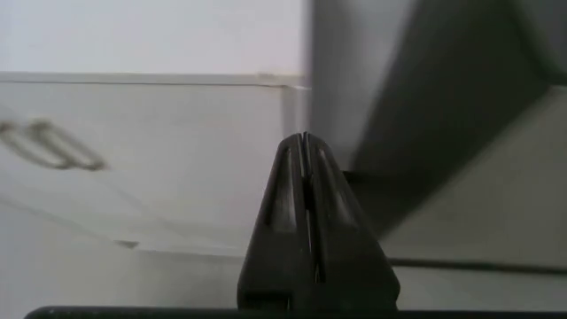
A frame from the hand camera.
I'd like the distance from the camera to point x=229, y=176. 0.41 m
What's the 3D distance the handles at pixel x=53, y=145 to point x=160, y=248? 0.71 m
